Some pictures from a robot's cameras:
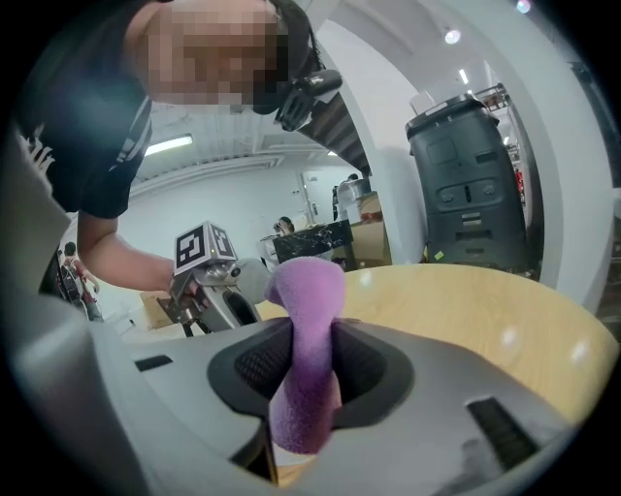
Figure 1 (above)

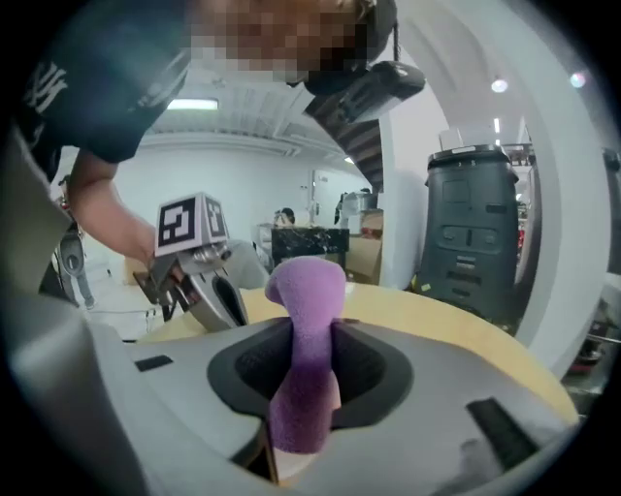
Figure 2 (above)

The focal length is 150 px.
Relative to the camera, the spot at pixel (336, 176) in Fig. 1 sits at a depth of 3.9 meters.
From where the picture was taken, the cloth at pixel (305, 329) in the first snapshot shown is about 0.1 meters away.
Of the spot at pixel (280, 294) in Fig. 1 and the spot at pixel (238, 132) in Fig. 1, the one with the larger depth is the spot at pixel (238, 132) in Fig. 1.
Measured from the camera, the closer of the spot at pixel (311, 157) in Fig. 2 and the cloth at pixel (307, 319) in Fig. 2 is the cloth at pixel (307, 319) in Fig. 2.
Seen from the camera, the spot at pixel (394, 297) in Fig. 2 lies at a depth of 0.3 meters.
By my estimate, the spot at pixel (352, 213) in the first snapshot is 1.6 meters from the camera.
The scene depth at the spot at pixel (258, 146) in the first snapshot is 2.3 meters.
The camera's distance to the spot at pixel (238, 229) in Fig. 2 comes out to 2.8 meters.
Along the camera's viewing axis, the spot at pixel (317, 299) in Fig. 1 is 0.1 meters out.
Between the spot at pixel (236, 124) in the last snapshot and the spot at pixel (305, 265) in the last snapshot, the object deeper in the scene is the spot at pixel (236, 124) in the last snapshot.
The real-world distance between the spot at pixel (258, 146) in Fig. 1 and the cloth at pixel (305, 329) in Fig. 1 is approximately 3.1 meters.
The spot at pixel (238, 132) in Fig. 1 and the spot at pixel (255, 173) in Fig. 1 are 1.0 meters apart.
